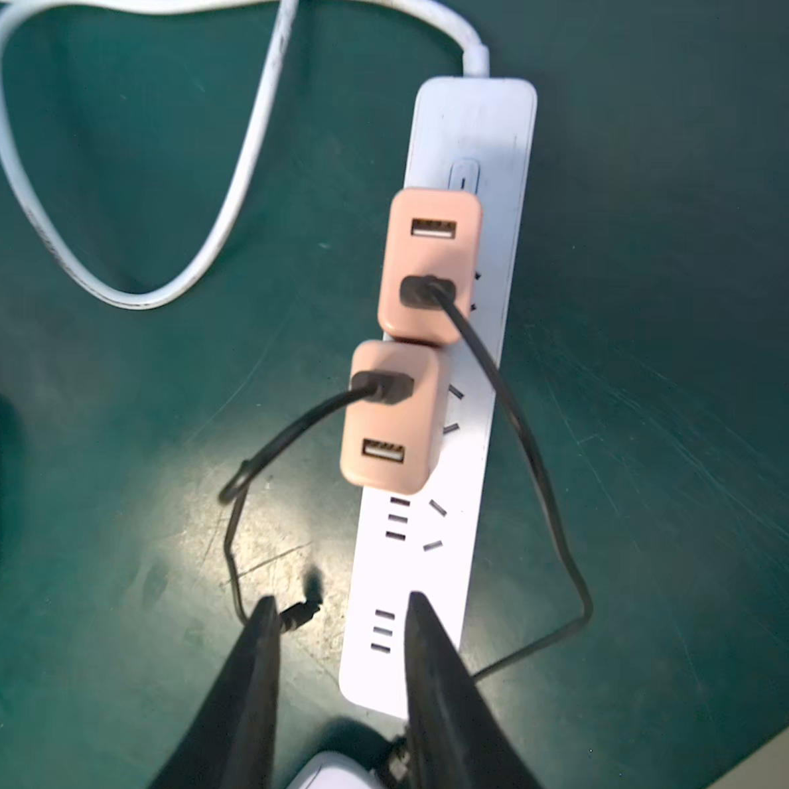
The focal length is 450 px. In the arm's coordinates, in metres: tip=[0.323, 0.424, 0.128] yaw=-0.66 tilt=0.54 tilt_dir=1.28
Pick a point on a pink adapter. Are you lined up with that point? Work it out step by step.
Pink adapter: pixel (429, 258)
Where the gripper would land: (390, 523)
Offset right in the picture ≈ 0.015 m
Offset up in the picture ≈ 0.083 m
Picture right, in the arm's axes = (cos(yaw), sin(yaw)) = (cos(-0.66), sin(-0.66)) = (0.790, -0.613)
Picture up, in the arm's axes = (-sin(yaw), cos(yaw)) = (0.613, 0.790)
Move = offset right × picture right + offset up × picture up = 0.015 × (0.790, -0.613) + 0.083 × (0.613, 0.790) = (0.063, 0.056) m
New position = tip + move = (0.323, 0.424) + (0.063, 0.056) = (0.386, 0.480) m
Length of the move = √(0.063² + 0.056²) = 0.084 m
Lined up (within 0.02 m)? 0.084 ≥ 0.02, so no
